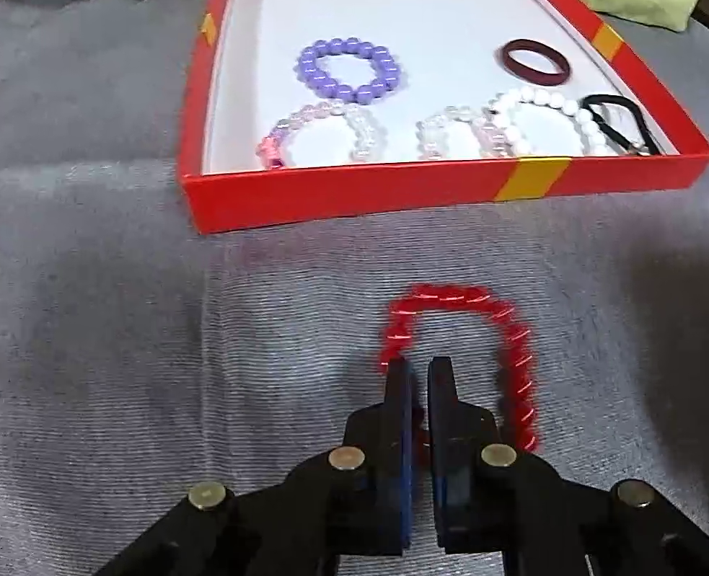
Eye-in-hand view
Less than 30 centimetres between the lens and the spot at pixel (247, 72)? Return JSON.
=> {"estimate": true}
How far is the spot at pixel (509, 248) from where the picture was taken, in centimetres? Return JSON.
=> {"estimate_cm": 16.9}
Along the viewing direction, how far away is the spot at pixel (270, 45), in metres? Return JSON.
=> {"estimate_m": 0.235}
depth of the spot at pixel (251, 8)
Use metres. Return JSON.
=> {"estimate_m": 0.264}
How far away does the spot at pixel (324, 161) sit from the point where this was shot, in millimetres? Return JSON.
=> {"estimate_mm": 184}
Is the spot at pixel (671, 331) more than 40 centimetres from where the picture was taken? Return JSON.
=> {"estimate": false}
